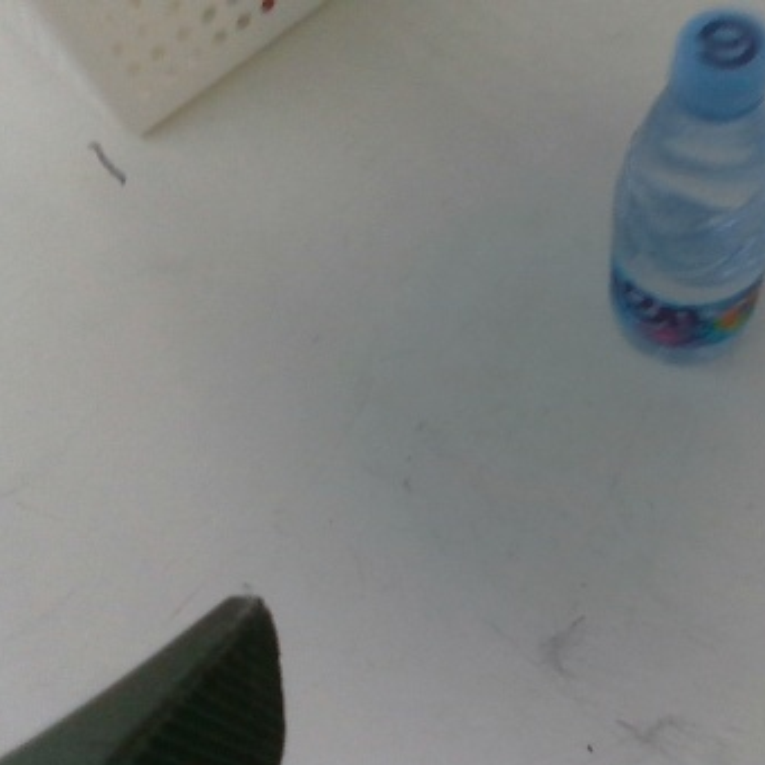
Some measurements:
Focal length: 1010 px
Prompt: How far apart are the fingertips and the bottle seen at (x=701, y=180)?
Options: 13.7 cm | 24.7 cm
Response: 24.7 cm

